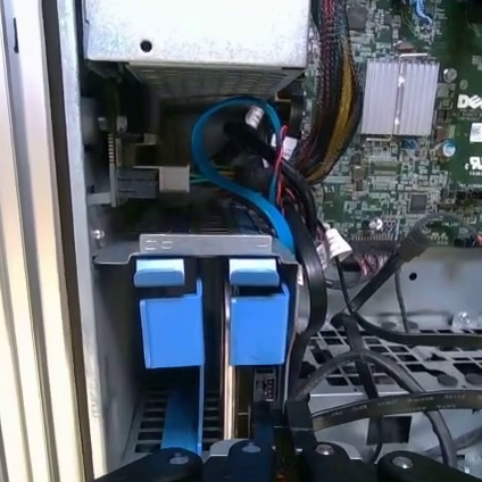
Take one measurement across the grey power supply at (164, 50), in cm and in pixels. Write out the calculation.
True size ~ 6.2 cm
Edge pixels: (84, 50), (306, 50)
Size in pixels = 306 - 84 = 222 px
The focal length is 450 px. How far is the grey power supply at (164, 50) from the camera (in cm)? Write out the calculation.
Distance = focal length * true size / size in pixels = 450 * 6.2 / 222 = 12.6 cm
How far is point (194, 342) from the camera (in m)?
0.158
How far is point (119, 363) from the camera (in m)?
0.198
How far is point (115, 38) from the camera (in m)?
0.122
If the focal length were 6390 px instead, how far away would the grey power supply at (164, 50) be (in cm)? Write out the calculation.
Distance = focal length * true size / size in pixels = 6390 * 6.2 / 222 = 178.5 cm
